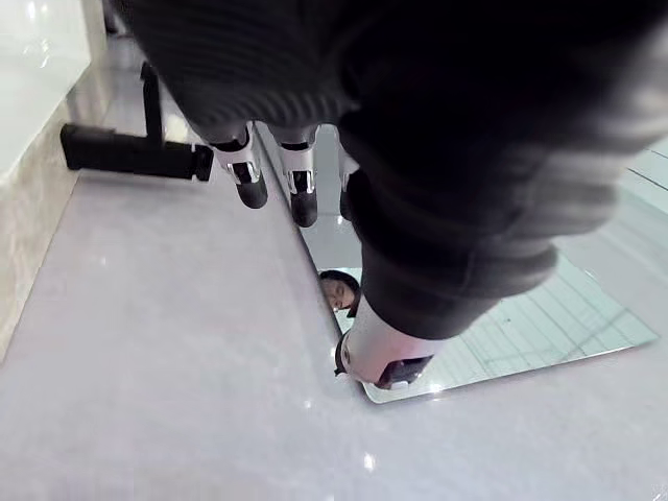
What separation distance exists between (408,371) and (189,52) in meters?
0.111

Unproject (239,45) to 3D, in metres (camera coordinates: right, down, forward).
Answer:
(-0.022, -0.045, 0.066)

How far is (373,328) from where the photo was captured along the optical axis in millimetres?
98

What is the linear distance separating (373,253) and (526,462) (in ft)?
1.120

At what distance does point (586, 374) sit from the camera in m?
0.415

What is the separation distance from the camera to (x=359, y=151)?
0.065 metres

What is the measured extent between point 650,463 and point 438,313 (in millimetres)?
453

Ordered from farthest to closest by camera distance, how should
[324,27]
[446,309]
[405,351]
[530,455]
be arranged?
[530,455]
[405,351]
[446,309]
[324,27]

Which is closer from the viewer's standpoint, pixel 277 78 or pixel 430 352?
pixel 277 78

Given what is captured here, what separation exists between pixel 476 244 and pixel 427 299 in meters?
0.018

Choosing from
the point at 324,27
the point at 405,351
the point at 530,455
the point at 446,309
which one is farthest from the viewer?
the point at 530,455

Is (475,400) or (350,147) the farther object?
(475,400)

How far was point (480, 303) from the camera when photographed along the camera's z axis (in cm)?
7.6

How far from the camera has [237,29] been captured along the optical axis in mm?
63

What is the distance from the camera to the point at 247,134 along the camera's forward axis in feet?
0.461

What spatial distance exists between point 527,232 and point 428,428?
292 mm

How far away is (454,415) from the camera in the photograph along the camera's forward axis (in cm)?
31.9

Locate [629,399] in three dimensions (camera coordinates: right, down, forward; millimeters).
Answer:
(365, 174, 401)

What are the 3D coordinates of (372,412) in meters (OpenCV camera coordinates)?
(0.027, 0.140, 0.295)

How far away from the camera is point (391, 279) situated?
0.077 meters

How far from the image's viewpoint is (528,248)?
6.6cm

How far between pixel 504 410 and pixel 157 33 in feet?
1.329

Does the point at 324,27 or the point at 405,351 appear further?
the point at 405,351
